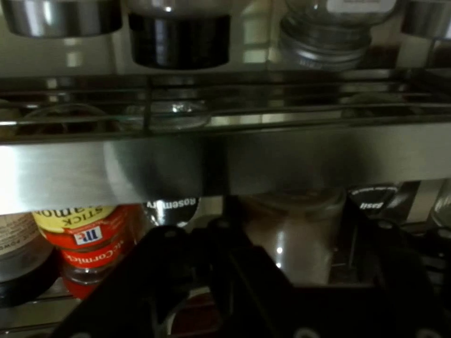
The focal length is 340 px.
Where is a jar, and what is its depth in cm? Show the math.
Position in the image: (179, 27)
Edges: (130, 34), (229, 34)
Size in pixels = 229 - 130 = 99 px
Actual size: about 4.0 cm
Distance from the camera = focal length * actual size / size in pixels = 340 * 4.0 / 99 = 13.7 cm
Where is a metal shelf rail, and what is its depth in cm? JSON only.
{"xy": [306, 129], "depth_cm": 12.0}
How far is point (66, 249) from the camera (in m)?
0.17
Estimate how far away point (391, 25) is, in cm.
19.1
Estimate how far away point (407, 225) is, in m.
0.27
